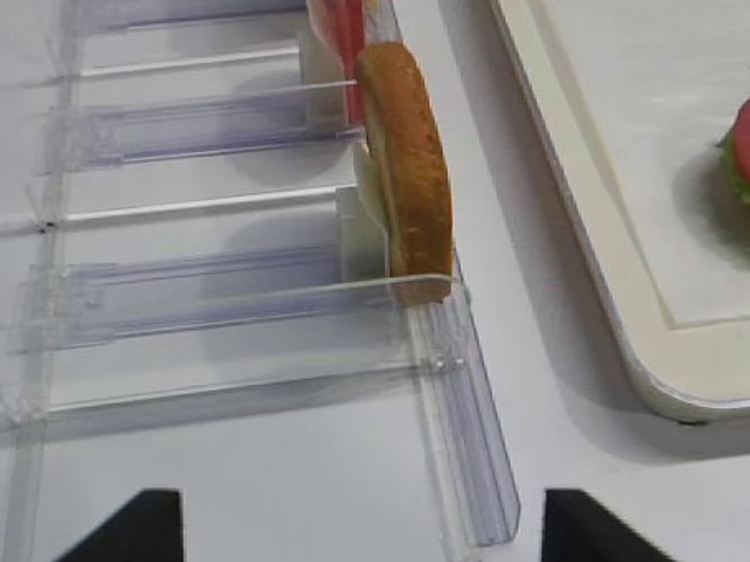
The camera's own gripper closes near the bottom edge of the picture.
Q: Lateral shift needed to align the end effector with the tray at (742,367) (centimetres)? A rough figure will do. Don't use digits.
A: right: fifteen centimetres
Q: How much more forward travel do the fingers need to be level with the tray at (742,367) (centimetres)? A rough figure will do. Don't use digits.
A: twenty centimetres
